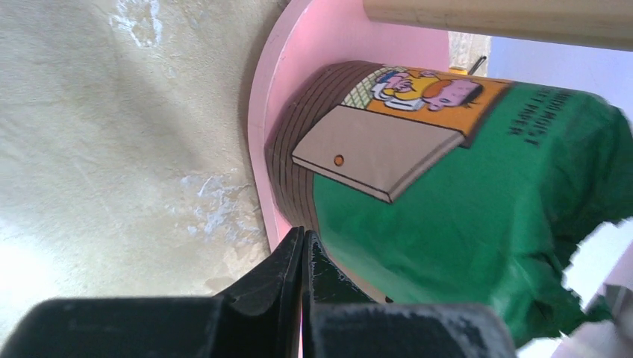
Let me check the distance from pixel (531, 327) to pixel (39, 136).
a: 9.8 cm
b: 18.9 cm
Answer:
b
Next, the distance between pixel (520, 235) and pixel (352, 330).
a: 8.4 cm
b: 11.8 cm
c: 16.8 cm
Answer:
a
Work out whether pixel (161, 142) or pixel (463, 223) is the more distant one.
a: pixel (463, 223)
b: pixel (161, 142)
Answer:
b
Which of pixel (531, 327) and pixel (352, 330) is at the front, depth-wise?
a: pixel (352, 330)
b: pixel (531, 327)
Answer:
a
